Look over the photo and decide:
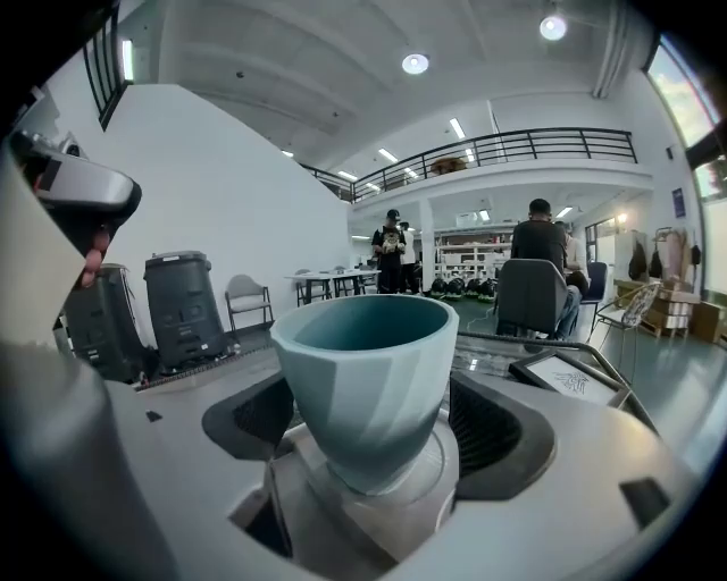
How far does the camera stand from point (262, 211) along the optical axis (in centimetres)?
195.0

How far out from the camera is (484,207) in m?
3.82

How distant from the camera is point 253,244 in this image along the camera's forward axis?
191.6 cm

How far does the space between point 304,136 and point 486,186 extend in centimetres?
560.8

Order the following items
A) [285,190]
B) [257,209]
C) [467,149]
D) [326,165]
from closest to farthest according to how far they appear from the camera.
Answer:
[257,209]
[285,190]
[467,149]
[326,165]

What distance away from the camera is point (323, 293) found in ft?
7.94

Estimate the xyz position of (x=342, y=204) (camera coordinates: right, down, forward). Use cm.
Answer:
(-42.1, -157.1, 298.1)

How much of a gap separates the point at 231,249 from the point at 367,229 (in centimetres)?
514.9

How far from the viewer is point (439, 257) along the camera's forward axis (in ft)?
12.72

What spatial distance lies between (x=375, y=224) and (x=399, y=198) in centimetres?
191.2

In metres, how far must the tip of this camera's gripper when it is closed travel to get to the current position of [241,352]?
1.92

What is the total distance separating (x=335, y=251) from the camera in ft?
9.71

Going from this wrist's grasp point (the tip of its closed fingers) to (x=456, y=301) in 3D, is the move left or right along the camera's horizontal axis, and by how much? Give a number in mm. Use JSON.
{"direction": "right", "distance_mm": 1707}

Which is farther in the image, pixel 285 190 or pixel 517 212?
pixel 517 212

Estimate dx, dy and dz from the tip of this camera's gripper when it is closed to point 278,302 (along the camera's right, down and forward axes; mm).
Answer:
(-1188, 132, 2115)

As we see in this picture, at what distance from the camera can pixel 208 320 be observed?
110.5 cm

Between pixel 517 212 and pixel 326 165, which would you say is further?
pixel 326 165

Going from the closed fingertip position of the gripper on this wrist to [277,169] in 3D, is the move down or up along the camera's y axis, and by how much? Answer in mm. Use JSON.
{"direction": "up", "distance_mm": 1767}

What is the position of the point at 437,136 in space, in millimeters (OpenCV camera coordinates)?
(2357, -4951, 4209)

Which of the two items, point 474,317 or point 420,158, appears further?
point 420,158

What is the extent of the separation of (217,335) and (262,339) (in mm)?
599

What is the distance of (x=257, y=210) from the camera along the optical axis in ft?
6.21

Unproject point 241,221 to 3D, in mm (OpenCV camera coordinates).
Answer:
(-1523, -830, 1761)

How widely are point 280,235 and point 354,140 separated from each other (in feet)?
14.80

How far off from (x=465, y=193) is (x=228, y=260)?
4307 mm

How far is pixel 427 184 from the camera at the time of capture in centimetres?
329.4

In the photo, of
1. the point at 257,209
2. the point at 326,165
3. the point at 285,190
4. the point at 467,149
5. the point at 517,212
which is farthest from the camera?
the point at 326,165
